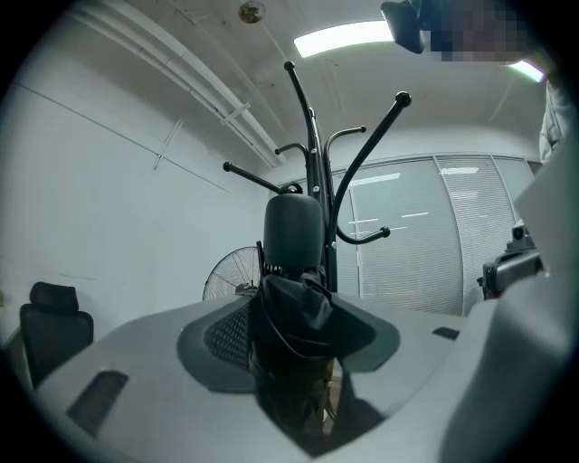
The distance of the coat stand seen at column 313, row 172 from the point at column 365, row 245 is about 1.24 m.
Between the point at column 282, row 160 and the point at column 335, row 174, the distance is 0.82 m.
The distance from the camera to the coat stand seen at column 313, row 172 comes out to 0.25 m.
